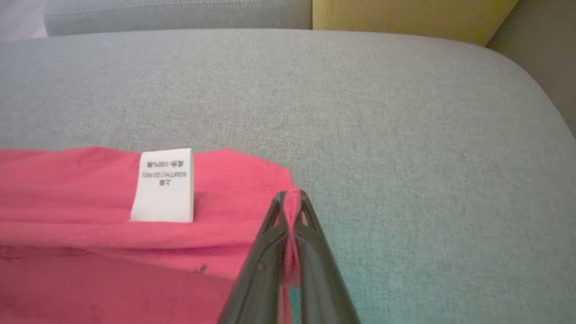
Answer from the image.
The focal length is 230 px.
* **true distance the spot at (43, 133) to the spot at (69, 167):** 0.08 metres
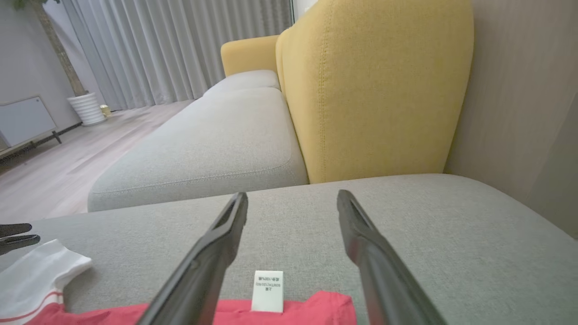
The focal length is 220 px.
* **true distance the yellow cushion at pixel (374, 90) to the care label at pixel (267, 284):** 0.36 metres
